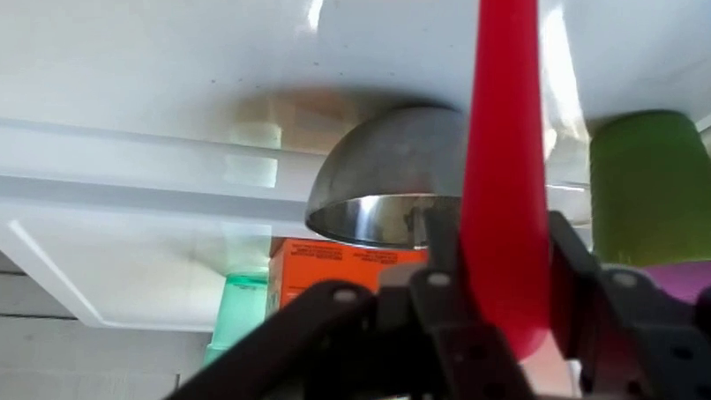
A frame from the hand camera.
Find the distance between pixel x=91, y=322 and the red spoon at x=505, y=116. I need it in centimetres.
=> 113.5 cm
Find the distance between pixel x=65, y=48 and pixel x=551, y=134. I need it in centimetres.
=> 25.6 cm
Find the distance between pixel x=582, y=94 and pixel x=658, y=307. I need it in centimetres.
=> 22.7 cm
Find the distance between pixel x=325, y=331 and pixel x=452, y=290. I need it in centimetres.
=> 2.8 cm
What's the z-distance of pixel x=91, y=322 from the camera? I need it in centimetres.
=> 114.0 cm
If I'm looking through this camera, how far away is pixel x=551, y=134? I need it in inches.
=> 14.4 in
